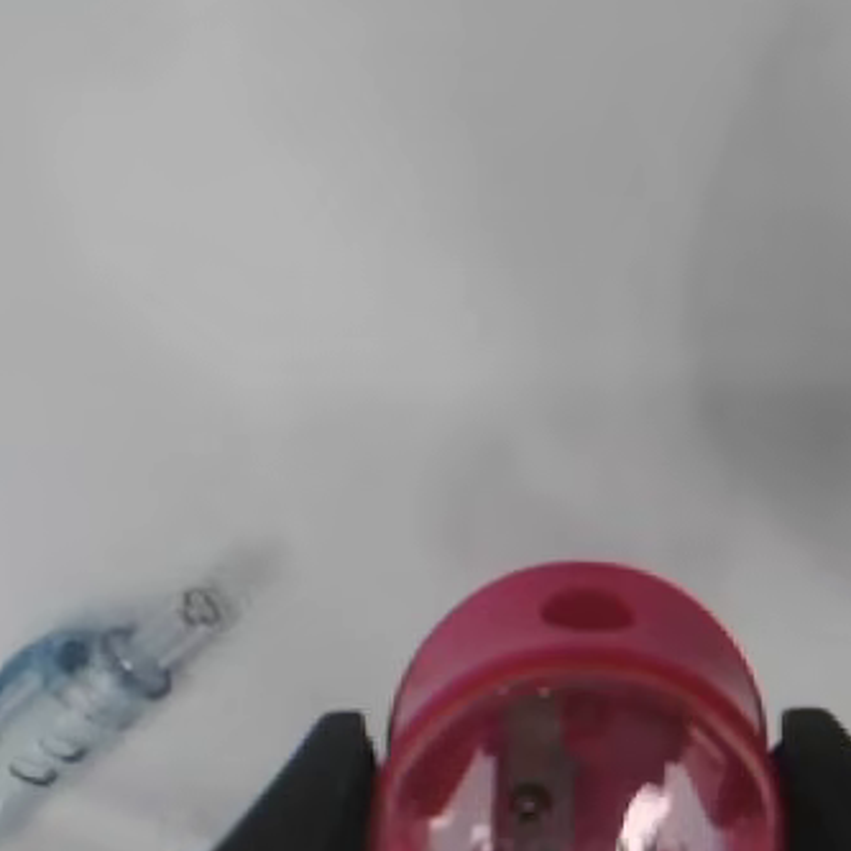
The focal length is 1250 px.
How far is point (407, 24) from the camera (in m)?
0.141
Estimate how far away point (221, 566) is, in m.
0.159
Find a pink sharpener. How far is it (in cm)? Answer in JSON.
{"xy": [576, 803], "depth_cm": 10.0}
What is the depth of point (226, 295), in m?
0.149
